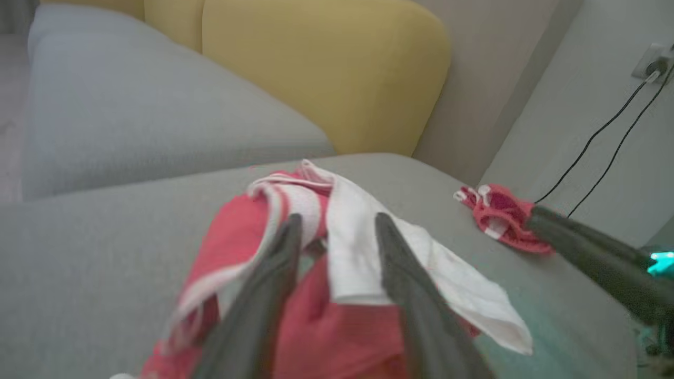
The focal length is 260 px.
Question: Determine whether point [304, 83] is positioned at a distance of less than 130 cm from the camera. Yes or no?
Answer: yes

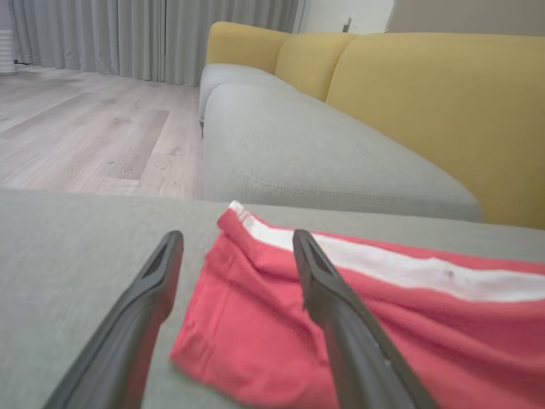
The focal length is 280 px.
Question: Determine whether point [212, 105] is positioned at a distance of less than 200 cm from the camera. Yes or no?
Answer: yes

